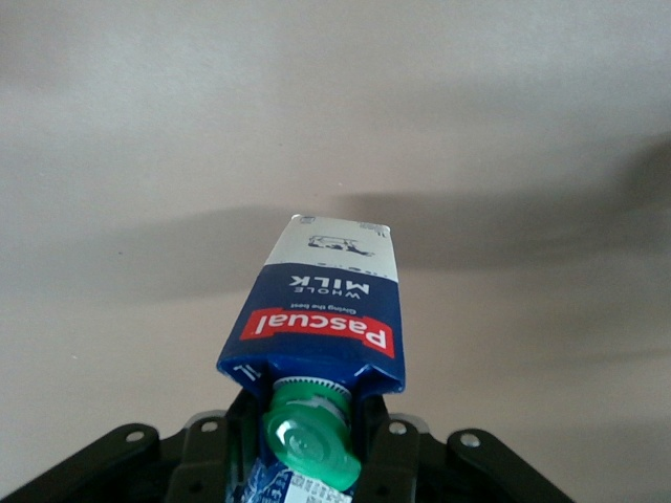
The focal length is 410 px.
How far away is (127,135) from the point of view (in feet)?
1.234

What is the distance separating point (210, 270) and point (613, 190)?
419mm

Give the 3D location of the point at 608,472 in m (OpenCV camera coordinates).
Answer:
(0.370, 0.296, 0.552)

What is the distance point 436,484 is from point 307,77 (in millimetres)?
339

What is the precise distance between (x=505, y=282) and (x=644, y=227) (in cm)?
14.8

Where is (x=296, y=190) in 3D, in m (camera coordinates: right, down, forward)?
(-0.042, -0.064, 0.398)

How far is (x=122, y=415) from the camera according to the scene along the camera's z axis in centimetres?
50.7

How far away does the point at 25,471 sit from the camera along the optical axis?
21.25 inches

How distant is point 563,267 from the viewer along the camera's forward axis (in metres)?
0.433

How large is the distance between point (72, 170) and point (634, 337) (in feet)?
2.072

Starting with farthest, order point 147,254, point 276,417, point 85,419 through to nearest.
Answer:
point 85,419
point 147,254
point 276,417

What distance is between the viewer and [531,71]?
0.359 m

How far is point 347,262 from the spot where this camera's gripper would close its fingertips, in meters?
0.069

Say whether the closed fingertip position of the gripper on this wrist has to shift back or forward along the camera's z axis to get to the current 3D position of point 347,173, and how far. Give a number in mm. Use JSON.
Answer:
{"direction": "forward", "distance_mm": 228}

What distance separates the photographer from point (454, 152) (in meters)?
0.385

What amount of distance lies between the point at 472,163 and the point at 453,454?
1.087 feet

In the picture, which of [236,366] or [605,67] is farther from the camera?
[605,67]

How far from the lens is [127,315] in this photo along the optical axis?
0.451 m

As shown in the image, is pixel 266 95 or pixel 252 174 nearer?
pixel 266 95

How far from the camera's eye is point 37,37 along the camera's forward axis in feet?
1.129

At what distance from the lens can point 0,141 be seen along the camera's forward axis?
37.7cm

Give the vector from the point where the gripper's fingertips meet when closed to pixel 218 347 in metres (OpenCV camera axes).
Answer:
(-0.129, 0.043, 0.304)

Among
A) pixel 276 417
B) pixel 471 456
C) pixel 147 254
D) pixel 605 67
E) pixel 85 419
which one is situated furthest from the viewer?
pixel 85 419

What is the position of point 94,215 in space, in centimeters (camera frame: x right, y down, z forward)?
(-24.5, -4.1, 40.6)

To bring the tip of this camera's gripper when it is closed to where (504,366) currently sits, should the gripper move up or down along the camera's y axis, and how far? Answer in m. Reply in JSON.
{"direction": "down", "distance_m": 0.069}

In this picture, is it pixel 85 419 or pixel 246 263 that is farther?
pixel 85 419

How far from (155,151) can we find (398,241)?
253mm
